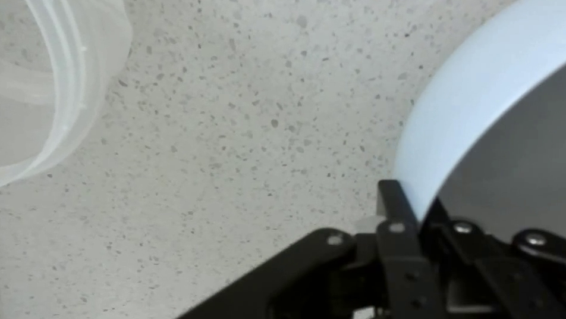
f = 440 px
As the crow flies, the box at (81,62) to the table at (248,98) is 8.7 cm.
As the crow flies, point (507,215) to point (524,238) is 10.0 cm.
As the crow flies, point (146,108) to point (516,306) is 19.5 cm.
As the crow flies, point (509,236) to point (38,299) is 30.2 cm.
